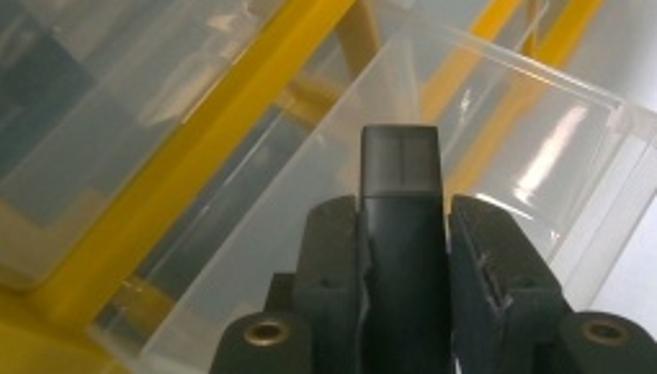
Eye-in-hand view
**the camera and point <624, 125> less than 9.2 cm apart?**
nope

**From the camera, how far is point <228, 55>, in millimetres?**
139 mm

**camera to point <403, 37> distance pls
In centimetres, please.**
16.4 cm

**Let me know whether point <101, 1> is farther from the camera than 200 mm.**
nope

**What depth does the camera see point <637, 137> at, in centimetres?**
12.5 cm

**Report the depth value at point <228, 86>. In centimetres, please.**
14.0 cm

